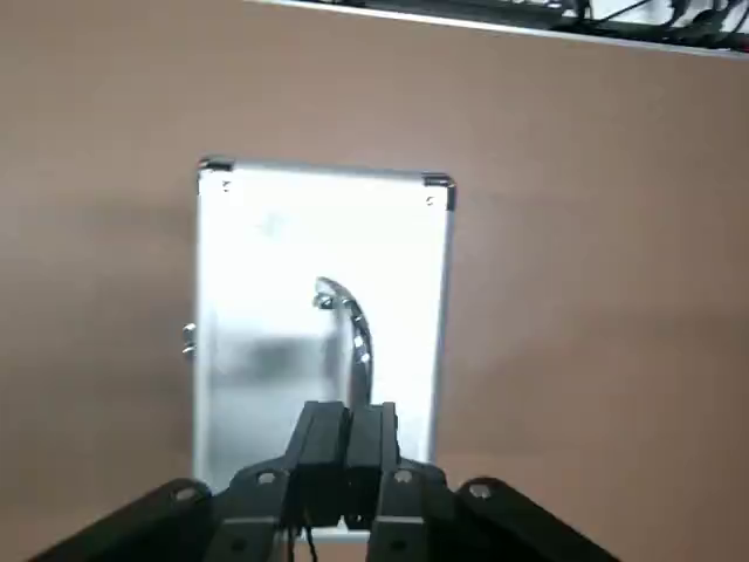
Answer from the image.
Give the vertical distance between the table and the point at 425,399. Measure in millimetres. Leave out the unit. 144
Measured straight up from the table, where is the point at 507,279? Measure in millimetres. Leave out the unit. 0
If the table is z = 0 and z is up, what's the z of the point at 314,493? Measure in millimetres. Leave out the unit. 328
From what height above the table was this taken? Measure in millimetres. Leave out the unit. 434
